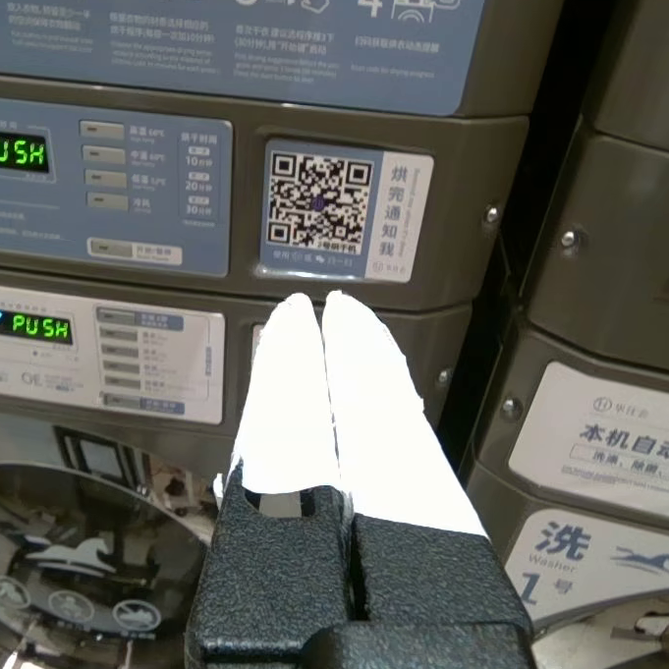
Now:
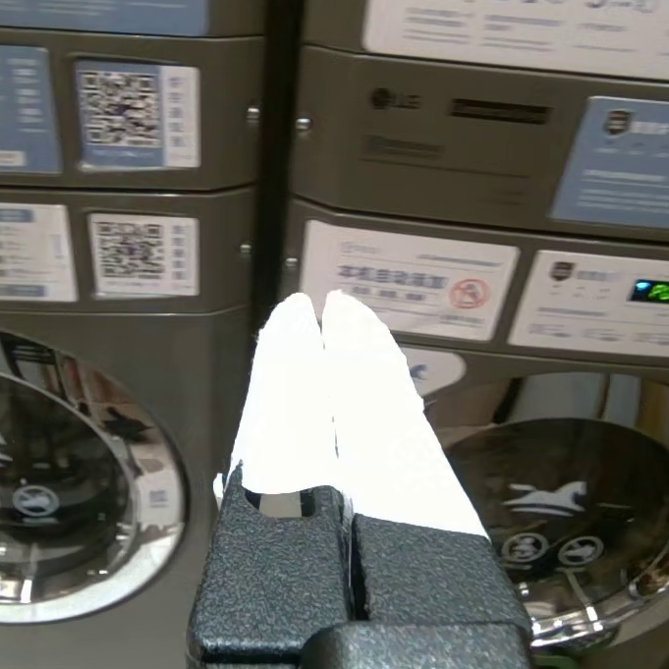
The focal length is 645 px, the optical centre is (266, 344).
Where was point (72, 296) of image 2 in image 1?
[215, 417]
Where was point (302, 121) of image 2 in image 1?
[568, 236]
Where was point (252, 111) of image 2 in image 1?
[493, 213]
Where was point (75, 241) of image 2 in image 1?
[230, 356]
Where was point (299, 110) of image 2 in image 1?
[565, 223]
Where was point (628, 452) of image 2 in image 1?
out of view
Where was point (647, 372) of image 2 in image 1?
out of view
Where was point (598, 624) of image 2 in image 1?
out of view
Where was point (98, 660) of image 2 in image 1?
out of view
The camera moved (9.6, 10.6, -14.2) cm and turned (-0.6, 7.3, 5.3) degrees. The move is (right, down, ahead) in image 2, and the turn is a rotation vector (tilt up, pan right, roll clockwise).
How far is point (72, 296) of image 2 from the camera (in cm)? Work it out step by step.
Same point in image 1: (215, 417)
Lens distortion: small
With the camera's turn undone = (215, 417) rotated by (0.6, -7.3, -5.3) degrees = (138, 420)
Shift in y = 420 - 296 = 124 px
Pixels from centre = 420 - 344 = 76 px
Depth = (focal length * move down - pixels from centre * move ahead) / shift = (645 * 10.6 - 76 * (-14.2)) / 124 = (6837 - (-1079.2)) / 124 = 7916.2 / 124 = 63.8 cm
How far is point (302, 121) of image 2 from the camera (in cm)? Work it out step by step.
Same point in image 1: (568, 236)
Lens distortion: small
With the camera's turn undone = (568, 236) rotated by (0.6, -7.3, -5.3) degrees = (463, 212)
Shift in x = 463 - 302 = 161 px
Pixels from centre = 463 - 266 = 197 px
Depth = (focal length * move right - pixels from centre * move ahead) / shift = (645 * 9.6 - 197 * (-14.2)) / 161 = (6192 - (-2797.4)) / 161 = 8989.4 / 161 = 55.8 cm
